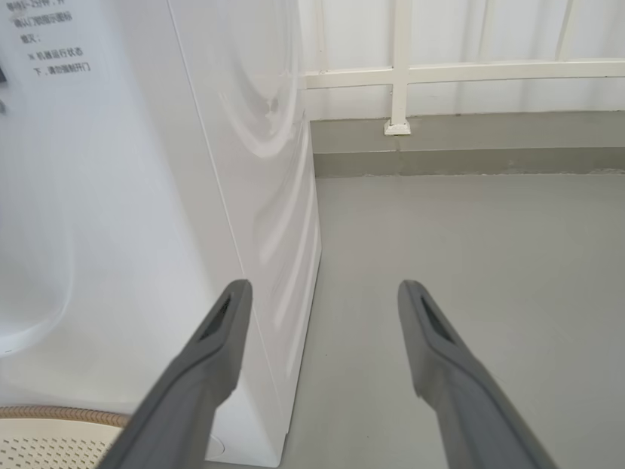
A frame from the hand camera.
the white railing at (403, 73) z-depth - 106.4 centimeters
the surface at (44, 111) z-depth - 18.7 centimeters
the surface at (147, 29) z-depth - 18.1 centimeters
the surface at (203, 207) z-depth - 24.1 centimeters
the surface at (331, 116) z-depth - 126.4 centimeters
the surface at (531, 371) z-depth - 53.4 centimeters
